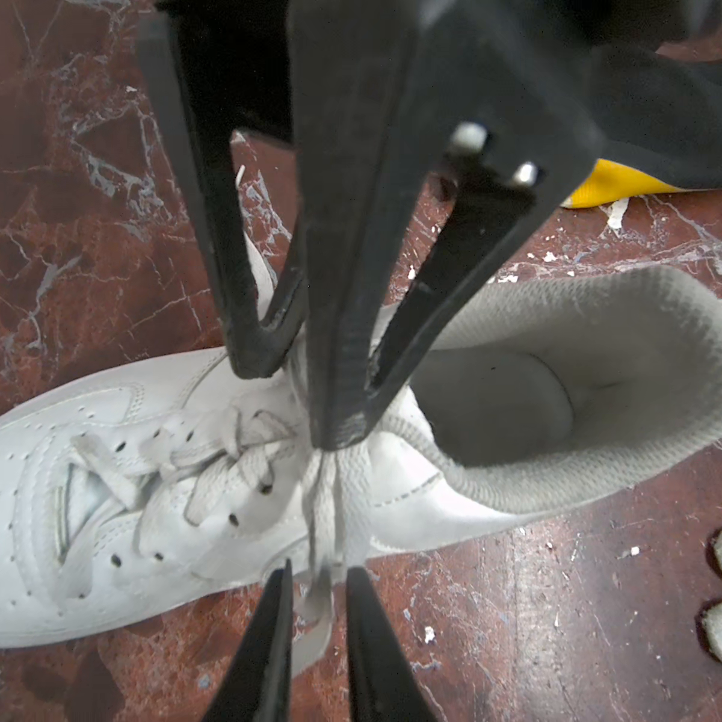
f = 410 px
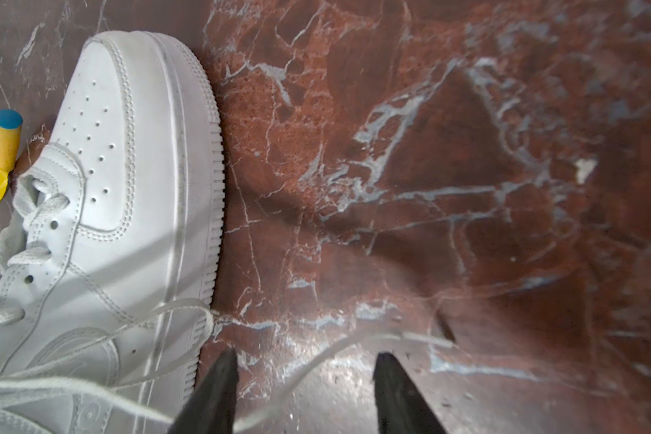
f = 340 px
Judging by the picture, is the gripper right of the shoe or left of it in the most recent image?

Right

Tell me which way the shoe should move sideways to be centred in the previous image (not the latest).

Right

